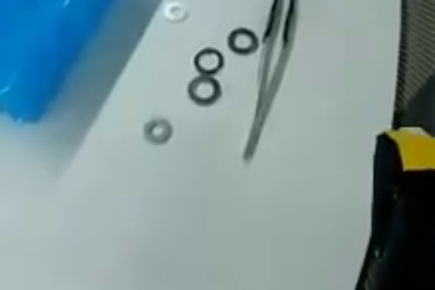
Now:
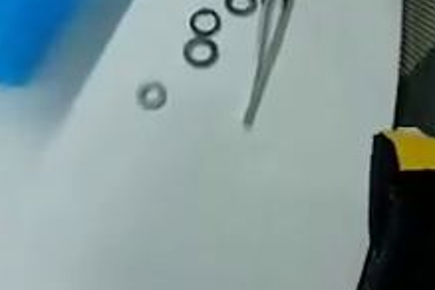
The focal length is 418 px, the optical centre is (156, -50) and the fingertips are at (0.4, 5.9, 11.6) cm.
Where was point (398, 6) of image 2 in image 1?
[396, 36]
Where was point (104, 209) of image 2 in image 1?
[112, 234]
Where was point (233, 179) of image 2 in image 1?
[233, 207]
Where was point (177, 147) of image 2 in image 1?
[182, 178]
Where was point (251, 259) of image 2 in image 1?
[249, 278]
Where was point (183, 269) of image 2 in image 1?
[185, 287]
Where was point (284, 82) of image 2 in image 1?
[283, 116]
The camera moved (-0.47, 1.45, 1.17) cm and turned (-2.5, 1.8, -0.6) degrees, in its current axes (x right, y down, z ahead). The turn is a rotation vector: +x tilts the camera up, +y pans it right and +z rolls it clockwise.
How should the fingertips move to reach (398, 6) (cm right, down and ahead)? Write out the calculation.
In image 1: (396, 36)
Lens distortion: too large to triangulate
Depth: about 23.4 cm
Right of the camera: about 15.5 cm
Down from the camera: about 3.6 cm
From the fingertips = (right, down, depth) - fingertips = (15.5, 3.6, 23.4) - (0.4, 5.9, 11.6) = (15.1, -2.3, 11.8) cm
Would the fingertips close on that exact spot? no
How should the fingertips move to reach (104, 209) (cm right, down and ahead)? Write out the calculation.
In image 1: (112, 234)
Lens distortion: too large to triangulate
Depth: about 16.7 cm
Right of the camera: about -2.4 cm
Down from the camera: about 12.1 cm
From the fingertips = (right, down, depth) - fingertips = (-2.4, 12.1, 16.7) - (0.4, 5.9, 11.6) = (-2.8, 6.2, 5.1) cm
Would the fingertips close on that exact spot? no
